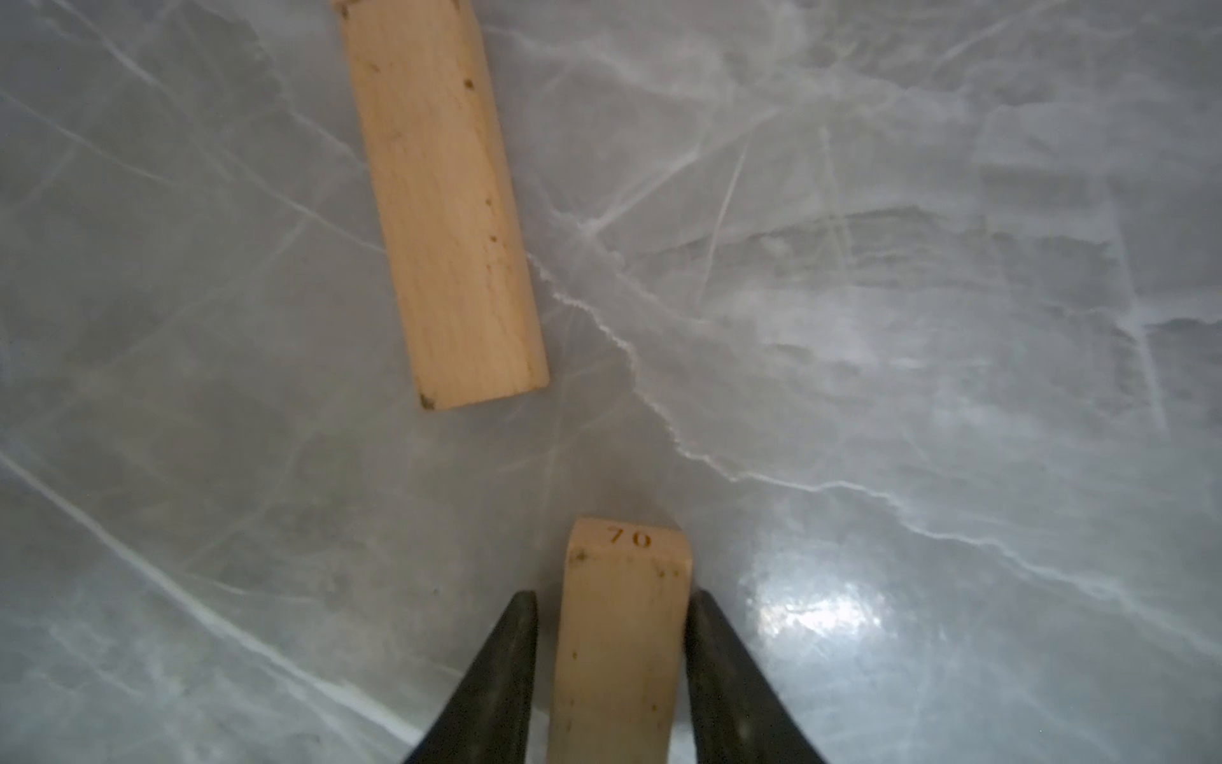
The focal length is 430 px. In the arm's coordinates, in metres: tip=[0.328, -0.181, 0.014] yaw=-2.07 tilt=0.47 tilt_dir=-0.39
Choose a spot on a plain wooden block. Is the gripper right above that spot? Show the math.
Plain wooden block: at (625, 595)
Going straight down, the gripper lands at: (608, 619)
Gap right in the picture ≈ 0.003 m
Gap up in the picture ≈ 0.011 m
Picture right, in the arm's axes = (cos(yaw), sin(yaw)) = (cos(-2.07), sin(-2.07)) = (-0.479, -0.878)
Picture up, in the arm's axes = (-sin(yaw), cos(yaw)) = (0.878, -0.479)
Move = gap right × picture right + gap up × picture up = 0.003 × (-0.479, -0.878) + 0.011 × (0.878, -0.479) = (0.008, -0.008) m
New position = tip + move = (0.328, -0.181) + (0.008, -0.008) = (0.336, -0.189) m
Distance to move = √(0.008² + (-0.008)²) = 0.011 m
Lined up (within 0.02 m)? 0.011 < 0.02, so yes
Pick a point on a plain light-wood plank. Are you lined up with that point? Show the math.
Plain light-wood plank: at (417, 65)
Going straight down, the gripper lands at: (608, 619)
Gap right in the picture ≈ -0.035 m
Gap up in the picture ≈ 0.106 m
Picture right, in the arm's axes = (cos(yaw), sin(yaw)) = (cos(-2.07), sin(-2.07)) = (-0.479, -0.878)
Picture up, in the arm's axes = (-sin(yaw), cos(yaw)) = (0.878, -0.479)
Move = gap right × picture right + gap up × picture up = -0.035 × (-0.479, -0.878) + 0.106 × (0.878, -0.479) = (0.110, -0.020) m
New position = tip + move = (0.328, -0.181) + (0.110, -0.020) = (0.438, -0.201) m
Distance to move = √(0.110² + (-0.020)²) = 0.112 m
Lined up (within 0.02 m)? 0.112 ≥ 0.02, so no
